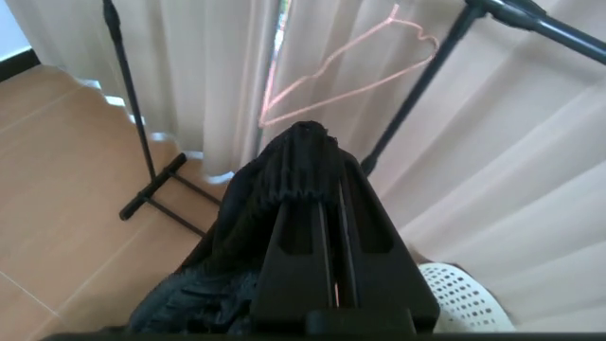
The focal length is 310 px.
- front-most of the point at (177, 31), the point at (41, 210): The point at (177, 31).
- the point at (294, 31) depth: 78.7cm.
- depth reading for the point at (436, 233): 108.1cm.
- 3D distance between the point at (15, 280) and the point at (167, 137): 82.3cm.
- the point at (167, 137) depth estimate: 159.1cm.
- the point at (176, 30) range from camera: 96.8cm.
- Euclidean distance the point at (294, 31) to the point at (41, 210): 127.1cm.
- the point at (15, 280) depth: 110.7cm.
